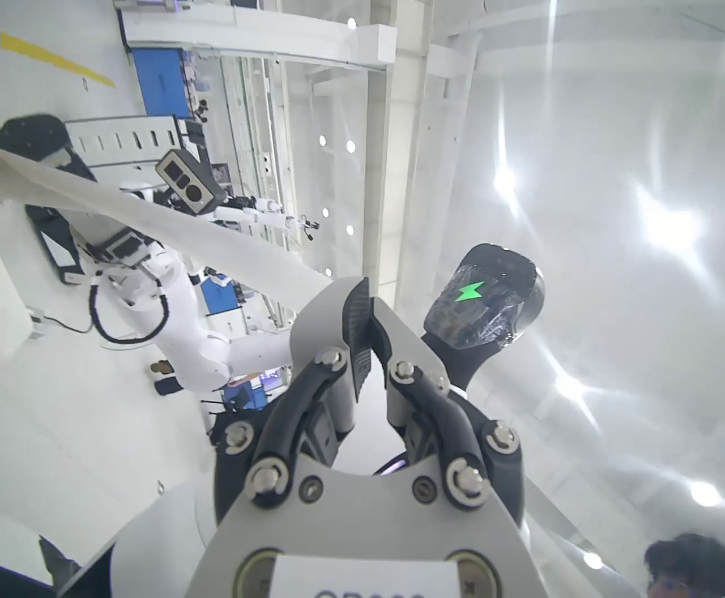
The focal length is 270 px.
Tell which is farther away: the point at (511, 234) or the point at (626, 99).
The point at (511, 234).
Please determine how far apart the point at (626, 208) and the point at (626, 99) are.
127 centimetres.
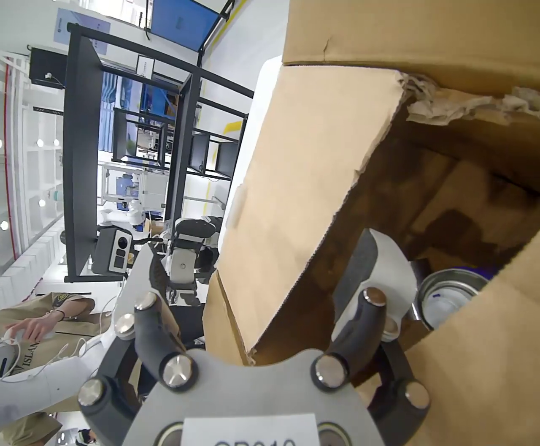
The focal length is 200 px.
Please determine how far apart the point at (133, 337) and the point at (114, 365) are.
1 centimetre.
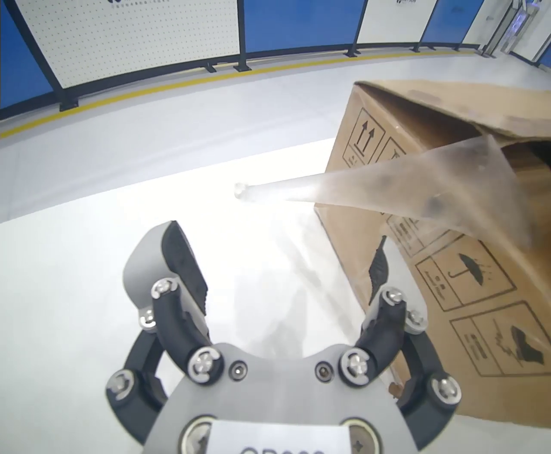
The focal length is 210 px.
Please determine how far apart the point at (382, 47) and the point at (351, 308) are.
348 centimetres.
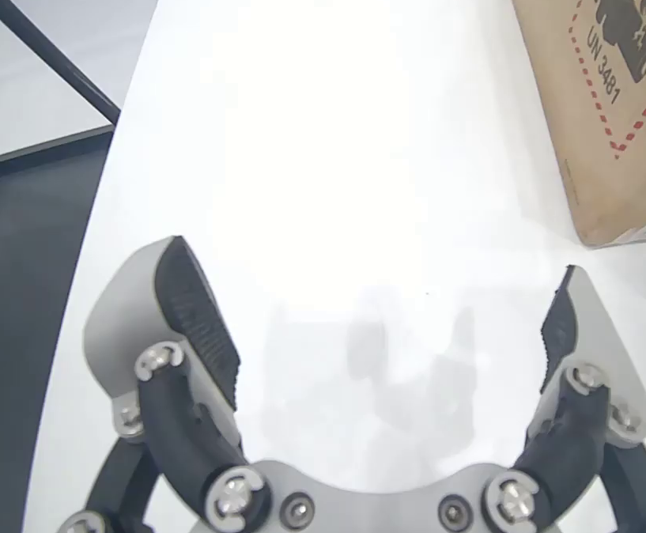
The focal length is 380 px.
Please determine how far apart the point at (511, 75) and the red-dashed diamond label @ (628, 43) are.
14 centimetres.
